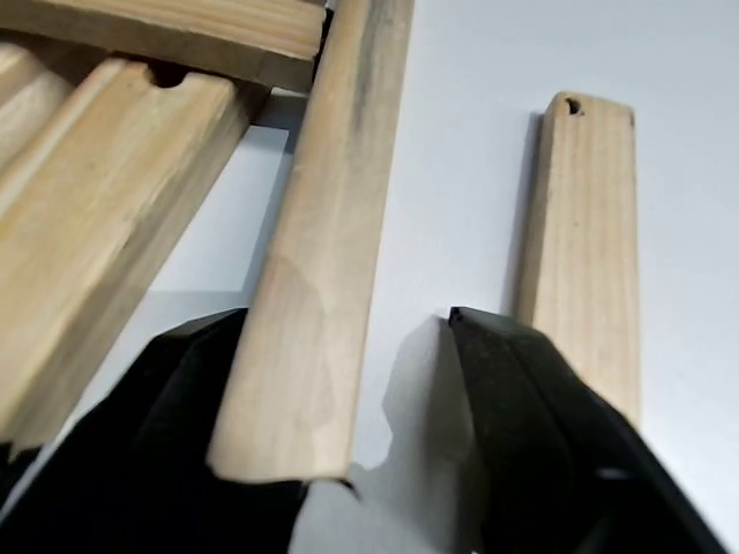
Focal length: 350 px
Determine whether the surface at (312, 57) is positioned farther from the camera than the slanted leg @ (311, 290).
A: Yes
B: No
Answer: A
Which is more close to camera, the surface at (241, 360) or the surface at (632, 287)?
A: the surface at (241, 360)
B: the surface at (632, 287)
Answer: A
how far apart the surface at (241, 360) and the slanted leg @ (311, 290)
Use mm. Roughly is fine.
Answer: 18 mm
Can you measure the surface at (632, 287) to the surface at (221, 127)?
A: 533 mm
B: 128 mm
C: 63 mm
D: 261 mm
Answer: B
